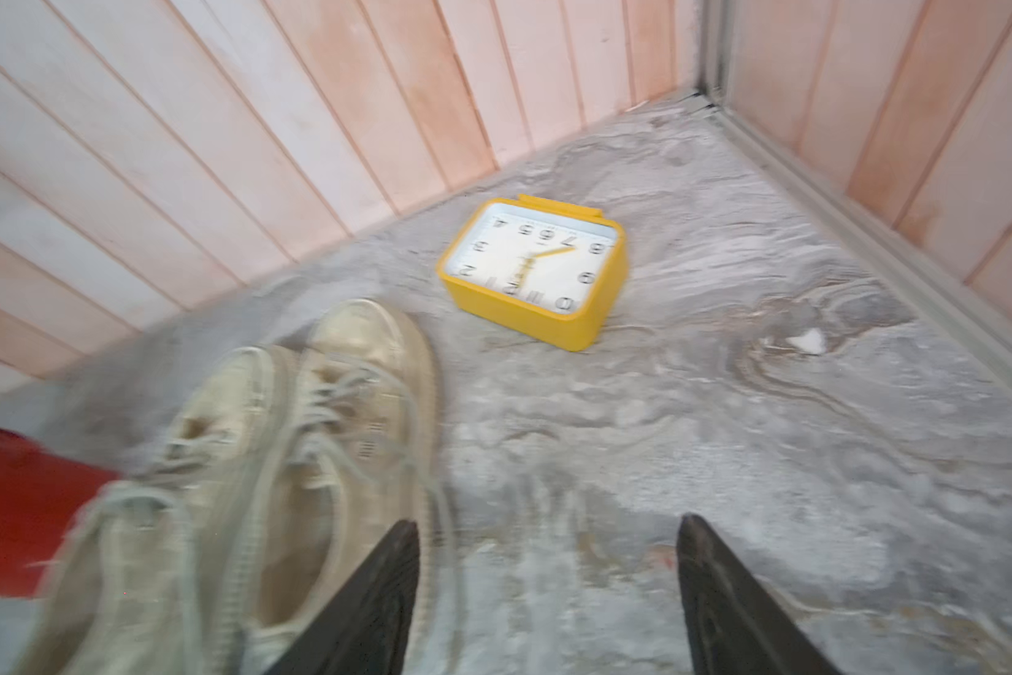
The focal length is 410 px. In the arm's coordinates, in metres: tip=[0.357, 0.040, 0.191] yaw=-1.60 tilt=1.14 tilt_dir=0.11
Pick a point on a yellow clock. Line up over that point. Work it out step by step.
Yellow clock: pixel (535, 270)
Spot straight below the gripper: (643, 605)
Offset right in the picture ≈ -0.059 m
Offset up in the picture ≈ 0.217 m
Picture right, in the arm's axes = (cos(yaw), sin(yaw)) = (cos(-1.60), sin(-1.60)) = (-0.029, -1.000)
Picture up, in the arm's axes = (-sin(yaw), cos(yaw)) = (1.000, -0.029)
Move = offset right × picture right + offset up × picture up = -0.059 × (-0.029, -1.000) + 0.217 × (1.000, -0.029) = (0.219, 0.053) m
New position = tip + move = (0.357, 0.040) + (0.219, 0.053) = (0.576, 0.093) m
Distance to move = √(0.219² + 0.053²) = 0.225 m
Already lined up (within 0.02 m)? 0.225 ≥ 0.02, so no
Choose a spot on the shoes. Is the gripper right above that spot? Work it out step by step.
Shoes: pixel (369, 377)
Spot straight below the gripper: (643, 605)
Offset right in the picture ≈ -0.190 m
Offset up in the picture ≈ 0.137 m
Picture right, in the arm's axes = (cos(yaw), sin(yaw)) = (cos(-1.60), sin(-1.60)) = (-0.029, -1.000)
Picture up, in the arm's axes = (-sin(yaw), cos(yaw)) = (1.000, -0.029)
Move = offset right × picture right + offset up × picture up = -0.190 × (-0.029, -1.000) + 0.137 × (1.000, -0.029) = (0.143, 0.186) m
New position = tip + move = (0.357, 0.040) + (0.143, 0.186) = (0.500, 0.226) m
Distance to move = √(0.143² + 0.186²) = 0.235 m
Lined up (within 0.02 m)? 0.235 ≥ 0.02, so no
